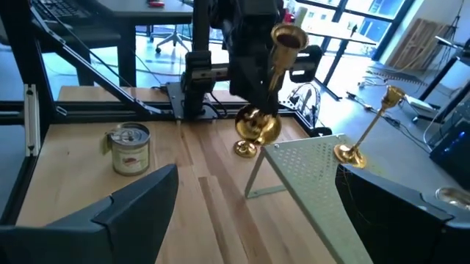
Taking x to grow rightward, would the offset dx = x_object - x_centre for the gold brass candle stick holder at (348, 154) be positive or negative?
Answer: positive
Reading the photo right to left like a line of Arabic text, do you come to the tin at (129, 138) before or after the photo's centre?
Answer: after
